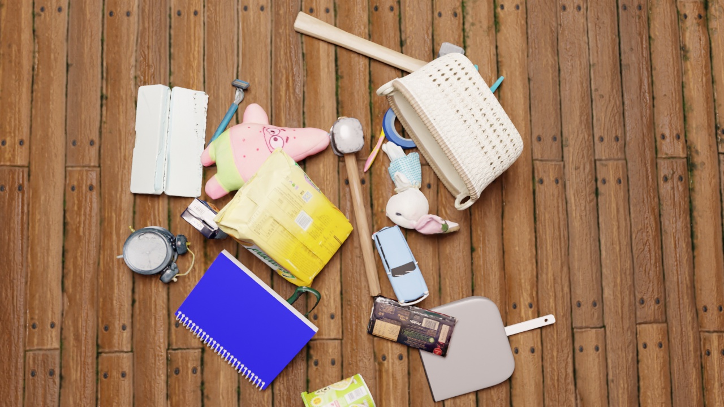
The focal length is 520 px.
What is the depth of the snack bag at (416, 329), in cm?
94.6
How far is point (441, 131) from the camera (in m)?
0.803
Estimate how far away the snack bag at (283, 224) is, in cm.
86.9
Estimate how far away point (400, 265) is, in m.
0.902
